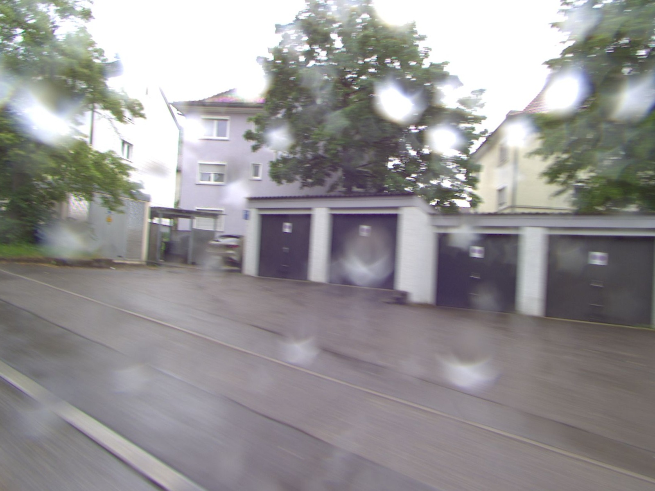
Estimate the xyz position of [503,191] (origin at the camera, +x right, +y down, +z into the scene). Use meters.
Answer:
(10.77, -3.18, 24.23)

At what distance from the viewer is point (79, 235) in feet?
44.4

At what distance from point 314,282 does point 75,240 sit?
356 inches

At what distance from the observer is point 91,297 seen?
7.30 meters

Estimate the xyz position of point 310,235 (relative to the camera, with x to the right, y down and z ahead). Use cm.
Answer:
(-55, -32, 1330)

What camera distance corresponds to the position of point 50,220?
12397 mm

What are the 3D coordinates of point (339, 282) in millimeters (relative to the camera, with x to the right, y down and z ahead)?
(397, 1095, 12500)

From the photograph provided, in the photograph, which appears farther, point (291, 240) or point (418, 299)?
point (291, 240)

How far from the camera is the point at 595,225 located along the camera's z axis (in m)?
9.74

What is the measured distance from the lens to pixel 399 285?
11167 mm

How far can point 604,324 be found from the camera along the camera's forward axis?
9695mm

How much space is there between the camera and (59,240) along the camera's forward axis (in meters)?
12.7

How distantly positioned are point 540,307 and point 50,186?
51.5 ft

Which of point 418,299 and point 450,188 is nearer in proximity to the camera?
point 418,299

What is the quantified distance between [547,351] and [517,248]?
5190 mm

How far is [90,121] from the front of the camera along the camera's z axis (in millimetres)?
27408

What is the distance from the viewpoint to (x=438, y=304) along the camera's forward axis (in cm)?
1197

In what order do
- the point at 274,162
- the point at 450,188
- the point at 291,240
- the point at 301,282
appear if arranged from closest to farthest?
the point at 301,282 → the point at 291,240 → the point at 450,188 → the point at 274,162

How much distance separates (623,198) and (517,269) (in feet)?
19.4

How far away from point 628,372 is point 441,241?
22.8ft

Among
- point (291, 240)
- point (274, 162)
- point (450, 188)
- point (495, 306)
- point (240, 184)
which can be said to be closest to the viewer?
point (495, 306)

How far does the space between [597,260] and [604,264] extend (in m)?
0.18

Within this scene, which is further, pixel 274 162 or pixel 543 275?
pixel 274 162
